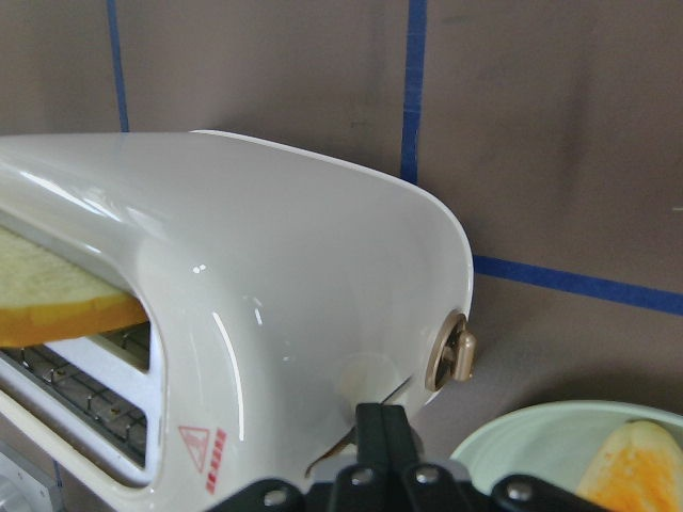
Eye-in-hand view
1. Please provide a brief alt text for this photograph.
White toaster beside a pale green plate
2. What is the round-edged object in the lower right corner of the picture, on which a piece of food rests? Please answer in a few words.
A pale green plate
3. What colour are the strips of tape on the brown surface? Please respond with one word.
Blue
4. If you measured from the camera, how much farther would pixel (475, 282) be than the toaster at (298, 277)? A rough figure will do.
114 millimeters
